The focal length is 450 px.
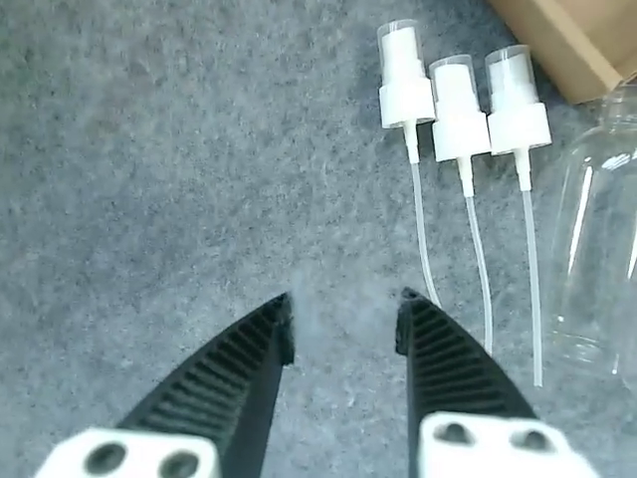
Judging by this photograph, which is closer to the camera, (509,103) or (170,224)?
(509,103)

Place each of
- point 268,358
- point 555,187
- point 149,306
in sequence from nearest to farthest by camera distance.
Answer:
point 268,358
point 555,187
point 149,306

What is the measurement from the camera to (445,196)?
209 millimetres

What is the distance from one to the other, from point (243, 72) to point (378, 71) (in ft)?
0.210

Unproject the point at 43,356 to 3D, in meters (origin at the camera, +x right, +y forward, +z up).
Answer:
(-0.168, 0.277, -0.072)

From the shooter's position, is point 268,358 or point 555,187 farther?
point 555,187

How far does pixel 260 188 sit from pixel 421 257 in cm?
8.7

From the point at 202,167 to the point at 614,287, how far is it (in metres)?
0.202

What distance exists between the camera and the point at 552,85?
0.626 feet

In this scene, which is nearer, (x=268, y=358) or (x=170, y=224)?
(x=268, y=358)

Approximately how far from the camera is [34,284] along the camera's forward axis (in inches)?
10.47

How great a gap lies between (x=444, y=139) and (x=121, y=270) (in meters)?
0.184

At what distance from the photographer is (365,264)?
0.224 metres

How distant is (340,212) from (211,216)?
0.068 m

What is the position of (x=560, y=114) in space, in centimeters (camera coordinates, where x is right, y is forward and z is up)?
(10.3, 19.2, 5.3)

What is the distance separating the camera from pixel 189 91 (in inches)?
8.74

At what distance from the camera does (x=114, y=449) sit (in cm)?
7.5

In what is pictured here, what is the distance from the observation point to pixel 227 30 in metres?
0.212

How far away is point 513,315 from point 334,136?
120mm

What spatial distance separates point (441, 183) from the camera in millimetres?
208

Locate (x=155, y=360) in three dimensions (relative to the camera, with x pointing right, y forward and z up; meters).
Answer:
(-0.094, 0.262, -0.071)

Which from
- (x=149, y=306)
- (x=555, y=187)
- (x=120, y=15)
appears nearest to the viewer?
(x=555, y=187)

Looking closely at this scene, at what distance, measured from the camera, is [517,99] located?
0.176 metres
